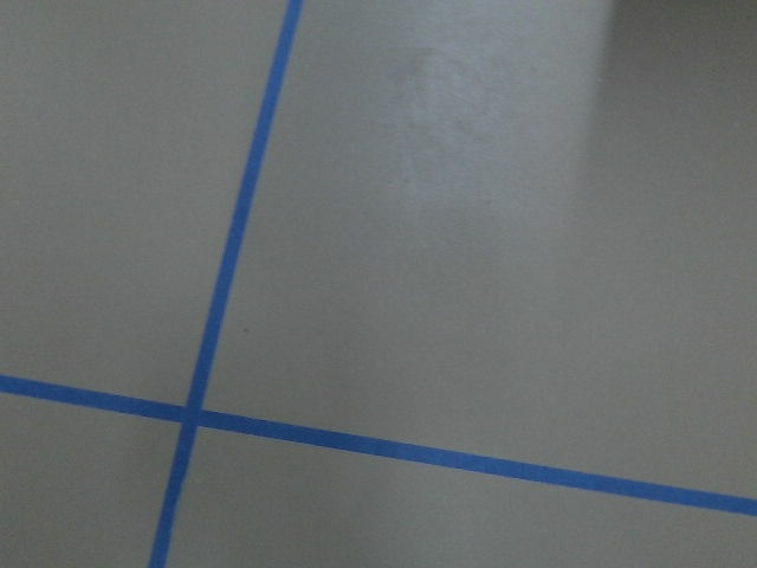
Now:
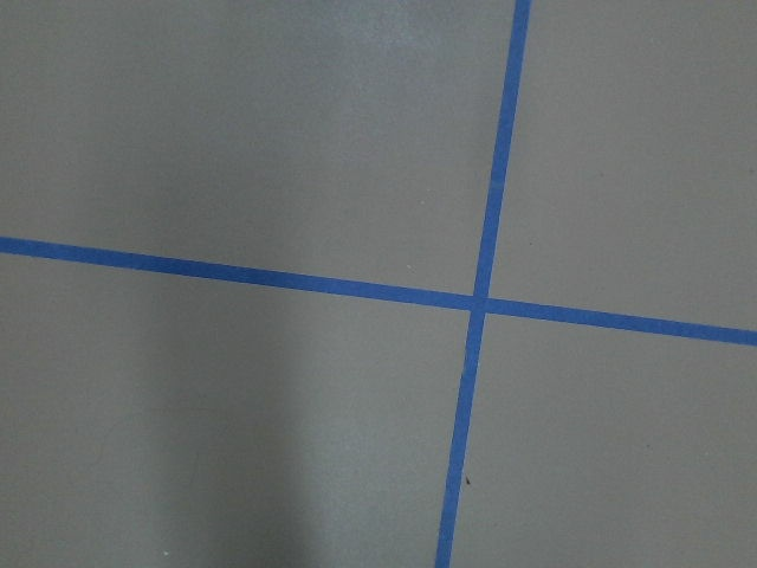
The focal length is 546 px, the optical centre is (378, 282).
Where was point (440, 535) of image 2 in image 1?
out of view
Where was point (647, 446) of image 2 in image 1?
out of view
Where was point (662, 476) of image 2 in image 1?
out of view
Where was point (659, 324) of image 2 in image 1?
out of view
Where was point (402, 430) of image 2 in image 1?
out of view
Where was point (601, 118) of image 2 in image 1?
out of view
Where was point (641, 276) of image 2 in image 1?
out of view
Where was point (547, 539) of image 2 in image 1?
out of view
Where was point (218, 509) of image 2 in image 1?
out of view
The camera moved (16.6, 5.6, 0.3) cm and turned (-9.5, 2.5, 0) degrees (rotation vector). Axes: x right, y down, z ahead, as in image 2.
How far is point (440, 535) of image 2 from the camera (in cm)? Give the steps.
In image 1: out of view, so can't triangulate
Depth: about 36.7 cm
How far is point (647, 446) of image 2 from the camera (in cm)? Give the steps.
In image 1: out of view, so can't triangulate
Depth: about 37.1 cm
